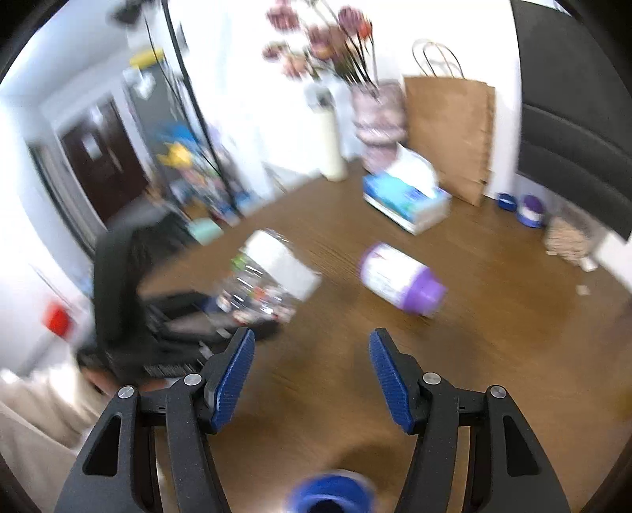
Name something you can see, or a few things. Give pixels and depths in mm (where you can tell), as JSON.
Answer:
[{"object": "black chair", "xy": [119, 292]}, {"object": "cream bottle", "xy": [330, 142], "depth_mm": 537}, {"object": "tissue box", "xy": [407, 201], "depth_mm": 377}, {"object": "brown paper bag", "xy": [450, 134], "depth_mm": 384}, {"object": "table", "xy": [494, 336], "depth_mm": 237}]

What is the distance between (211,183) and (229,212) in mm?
309

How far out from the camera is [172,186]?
7.416ft

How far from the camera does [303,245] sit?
1.416 ft

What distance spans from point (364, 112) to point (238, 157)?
52.05 inches

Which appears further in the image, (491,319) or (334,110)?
(334,110)

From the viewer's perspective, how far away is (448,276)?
12.55 inches

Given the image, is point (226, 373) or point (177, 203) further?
point (177, 203)

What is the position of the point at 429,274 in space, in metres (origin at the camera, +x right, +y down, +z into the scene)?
(0.137, 0.007, 0.260)

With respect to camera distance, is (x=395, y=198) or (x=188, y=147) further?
(x=188, y=147)

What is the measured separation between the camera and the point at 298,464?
19.0cm

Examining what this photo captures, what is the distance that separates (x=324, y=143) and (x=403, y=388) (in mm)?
585

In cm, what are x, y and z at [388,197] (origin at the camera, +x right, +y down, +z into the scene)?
(13.6, -12.7, 40.6)

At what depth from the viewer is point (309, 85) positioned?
0.665m

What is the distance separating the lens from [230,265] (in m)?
0.433

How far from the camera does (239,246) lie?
0.472 m

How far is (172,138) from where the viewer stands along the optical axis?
1.989 metres

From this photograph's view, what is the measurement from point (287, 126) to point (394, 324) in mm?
948
